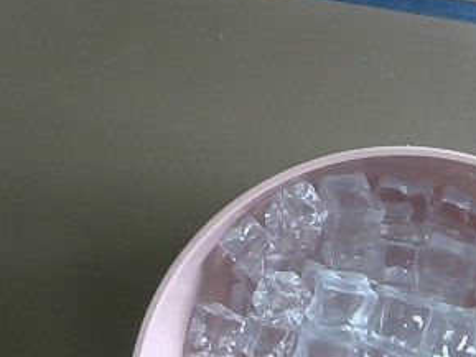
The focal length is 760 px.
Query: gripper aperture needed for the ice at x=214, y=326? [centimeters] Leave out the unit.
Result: 2.4
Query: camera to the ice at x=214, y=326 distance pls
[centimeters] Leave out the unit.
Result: 33.5
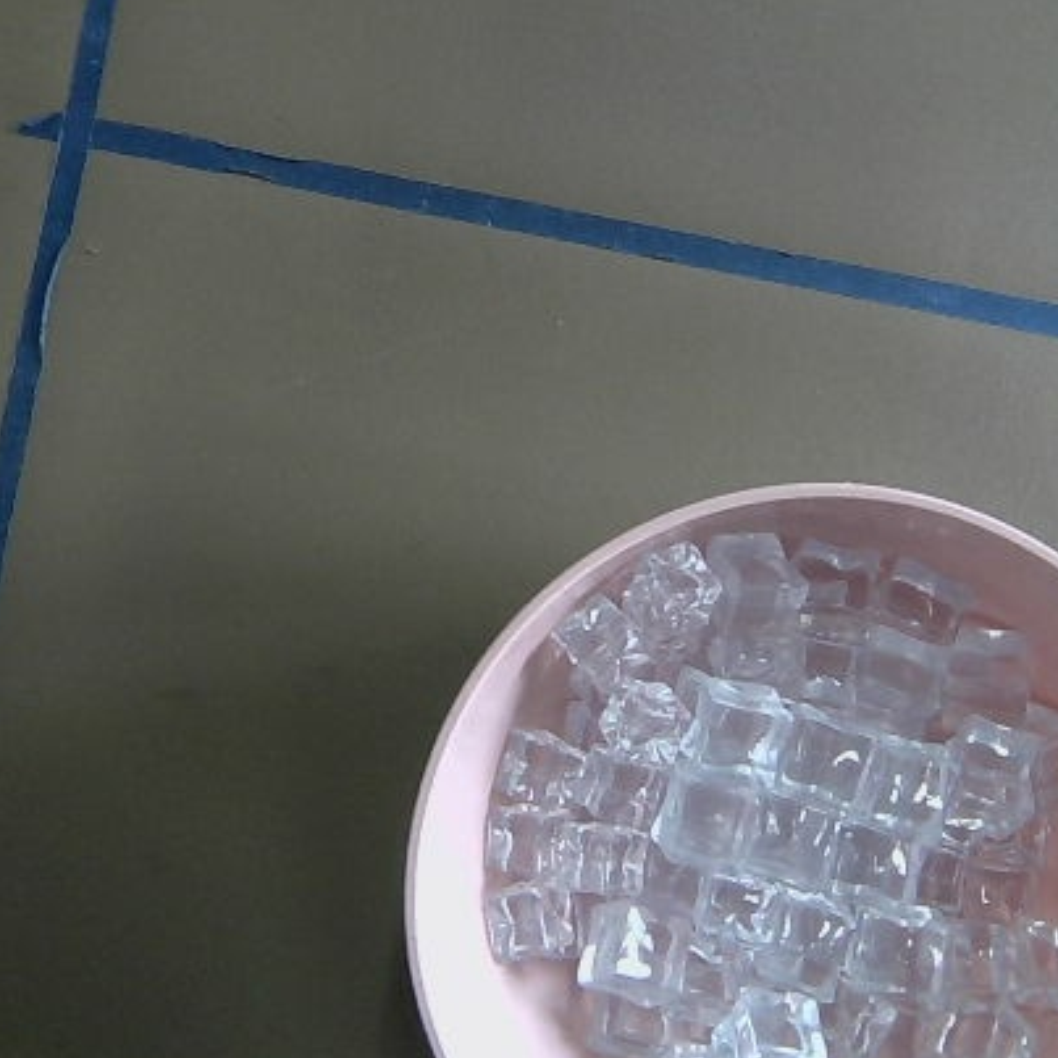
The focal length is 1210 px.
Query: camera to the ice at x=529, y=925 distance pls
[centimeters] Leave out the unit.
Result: 34.1
